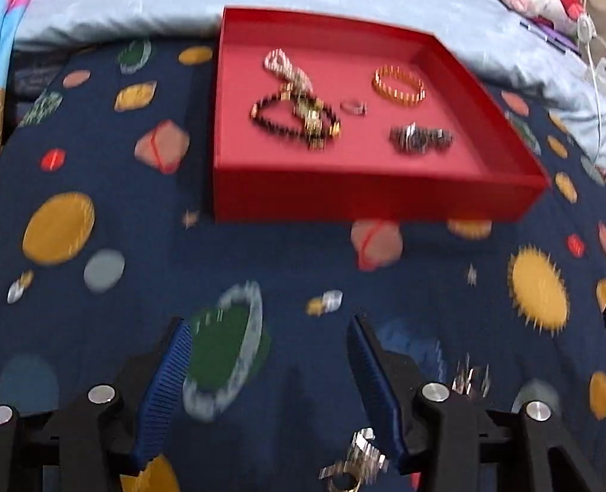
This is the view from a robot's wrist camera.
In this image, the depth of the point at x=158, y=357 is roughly 0.09 m.
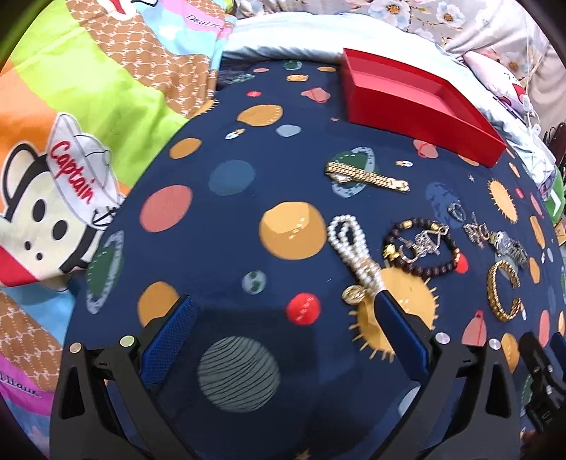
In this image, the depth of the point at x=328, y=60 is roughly 0.34 m.
